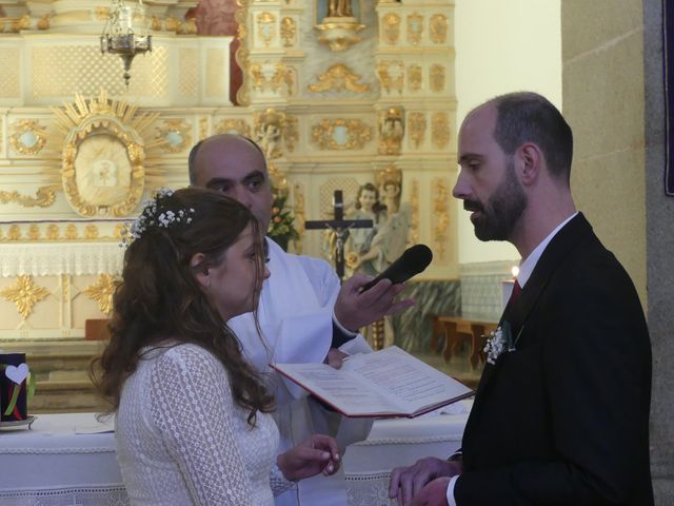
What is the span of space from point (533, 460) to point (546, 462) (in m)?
0.07

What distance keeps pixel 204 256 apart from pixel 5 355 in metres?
1.65

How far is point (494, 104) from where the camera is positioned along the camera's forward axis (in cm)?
253

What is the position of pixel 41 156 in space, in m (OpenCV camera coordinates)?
(-3.48, -1.13, 14.44)

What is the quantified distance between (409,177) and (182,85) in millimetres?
2966

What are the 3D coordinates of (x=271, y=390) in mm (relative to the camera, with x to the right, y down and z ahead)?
(-173, 362, 3234)

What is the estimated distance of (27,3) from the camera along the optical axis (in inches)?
590

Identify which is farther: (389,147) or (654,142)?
(389,147)

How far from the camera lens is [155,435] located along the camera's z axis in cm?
235

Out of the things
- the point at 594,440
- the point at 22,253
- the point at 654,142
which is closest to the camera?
the point at 594,440

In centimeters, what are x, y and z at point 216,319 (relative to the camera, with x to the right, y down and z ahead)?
(-24, 13, 248)

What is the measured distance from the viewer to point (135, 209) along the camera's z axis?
14391 millimetres

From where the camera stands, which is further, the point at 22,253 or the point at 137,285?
the point at 22,253

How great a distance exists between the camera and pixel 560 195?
2.49 meters

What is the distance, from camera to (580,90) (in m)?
4.05

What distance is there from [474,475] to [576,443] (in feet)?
0.79

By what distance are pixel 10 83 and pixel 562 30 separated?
11.5 meters

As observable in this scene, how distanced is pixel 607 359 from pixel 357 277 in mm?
1050

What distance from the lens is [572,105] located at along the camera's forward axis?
411 cm

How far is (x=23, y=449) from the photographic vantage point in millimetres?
3777

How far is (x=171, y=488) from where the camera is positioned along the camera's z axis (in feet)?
7.82

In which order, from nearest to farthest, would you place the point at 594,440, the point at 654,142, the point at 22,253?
1. the point at 594,440
2. the point at 654,142
3. the point at 22,253
